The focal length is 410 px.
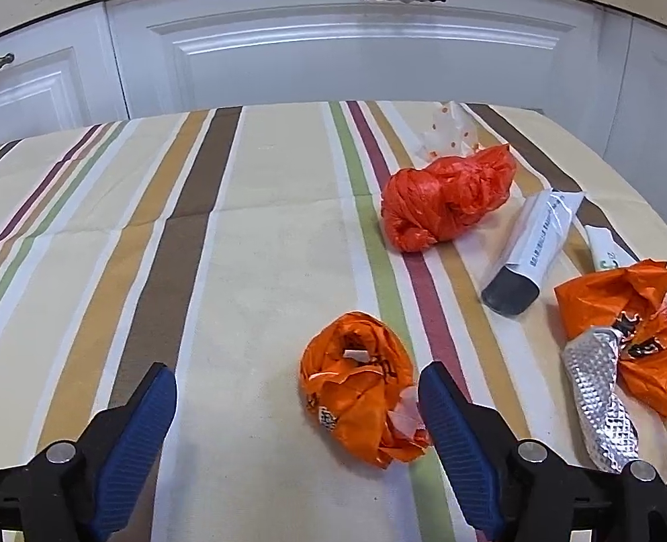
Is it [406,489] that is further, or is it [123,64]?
[123,64]

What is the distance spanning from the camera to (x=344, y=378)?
5.55 inches

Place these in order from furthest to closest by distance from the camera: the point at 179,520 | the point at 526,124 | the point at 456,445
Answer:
the point at 526,124 → the point at 179,520 → the point at 456,445

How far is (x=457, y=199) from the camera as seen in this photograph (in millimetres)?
211

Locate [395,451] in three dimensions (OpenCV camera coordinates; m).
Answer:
(0.022, 0.061, 0.130)

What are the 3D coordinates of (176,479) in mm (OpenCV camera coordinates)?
(-59, 81, 138)

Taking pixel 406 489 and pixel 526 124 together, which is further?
pixel 526 124

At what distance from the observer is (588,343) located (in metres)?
0.16

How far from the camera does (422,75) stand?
56.3cm

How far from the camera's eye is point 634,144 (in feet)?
1.90

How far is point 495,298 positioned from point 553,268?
6.0 cm

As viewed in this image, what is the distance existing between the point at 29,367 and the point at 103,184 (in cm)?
19.4

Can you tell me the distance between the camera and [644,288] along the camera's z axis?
154mm

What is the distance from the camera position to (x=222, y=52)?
0.48 metres

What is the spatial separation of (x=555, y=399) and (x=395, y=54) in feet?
1.71

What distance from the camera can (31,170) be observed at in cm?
35.1

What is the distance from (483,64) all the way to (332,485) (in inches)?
25.07

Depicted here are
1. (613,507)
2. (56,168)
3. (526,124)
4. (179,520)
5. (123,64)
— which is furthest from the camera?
(123,64)

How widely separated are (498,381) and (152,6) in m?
0.55

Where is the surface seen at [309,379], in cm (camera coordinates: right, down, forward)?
(-0.8, 4.0, 15.1)

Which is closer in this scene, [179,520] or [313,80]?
[179,520]

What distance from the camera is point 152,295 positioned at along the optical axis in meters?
0.21

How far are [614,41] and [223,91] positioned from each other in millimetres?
693
